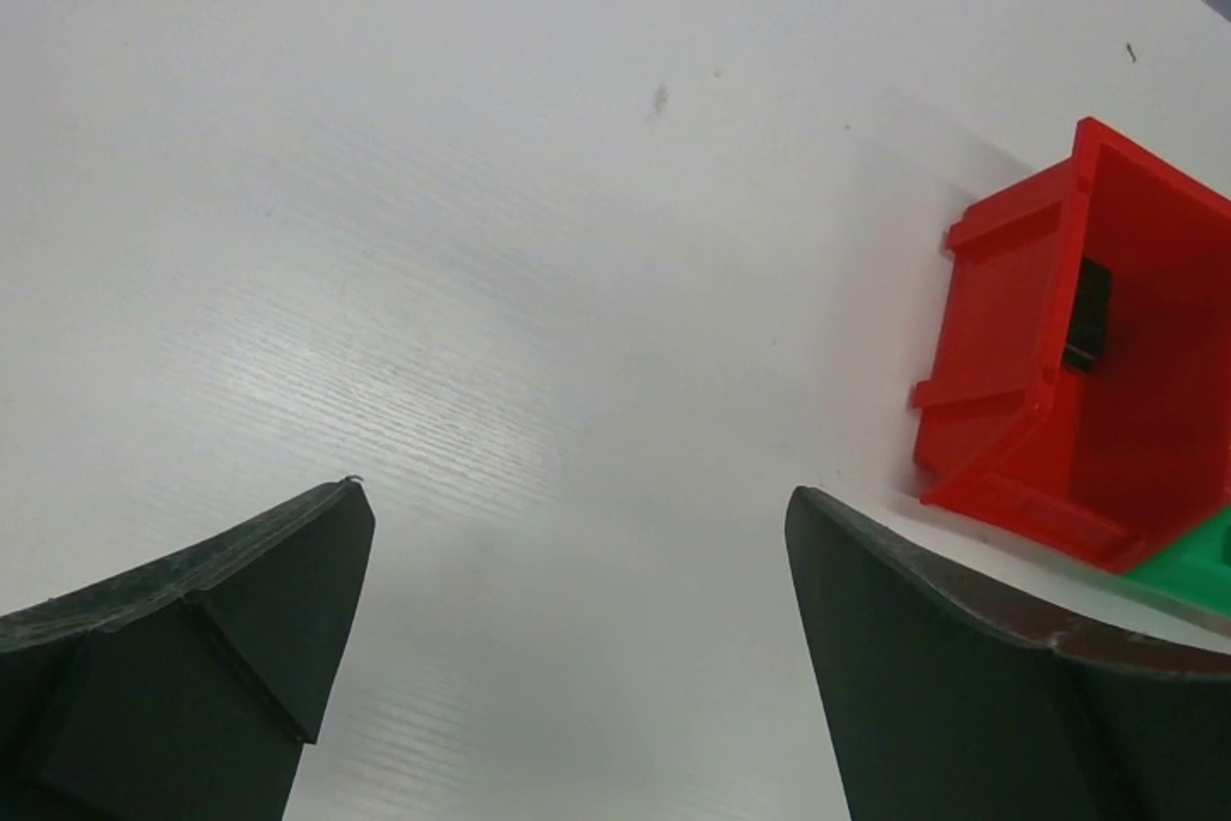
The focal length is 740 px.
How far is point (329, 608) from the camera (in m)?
0.128
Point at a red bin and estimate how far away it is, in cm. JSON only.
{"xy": [1079, 401], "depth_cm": 40.5}
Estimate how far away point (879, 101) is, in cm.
38.5
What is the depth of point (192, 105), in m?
0.283
